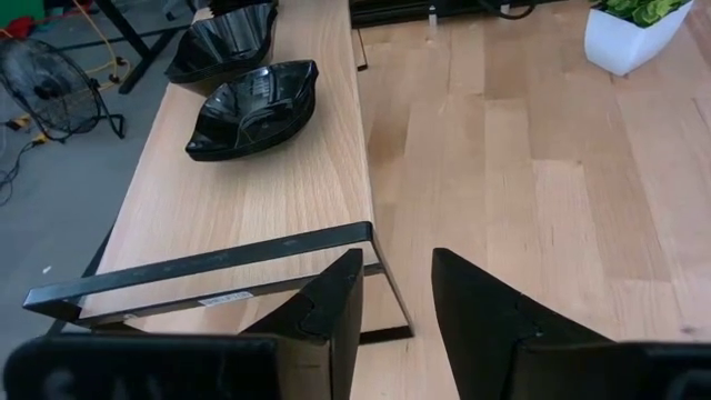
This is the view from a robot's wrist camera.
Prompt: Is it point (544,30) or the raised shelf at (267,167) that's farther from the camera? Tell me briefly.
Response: Point (544,30).

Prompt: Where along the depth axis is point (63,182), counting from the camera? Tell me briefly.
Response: Estimated at 82.8 inches.

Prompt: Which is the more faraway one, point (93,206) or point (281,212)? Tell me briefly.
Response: It would be point (93,206).

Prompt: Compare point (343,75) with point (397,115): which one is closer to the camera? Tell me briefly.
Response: Point (343,75) is nearer.

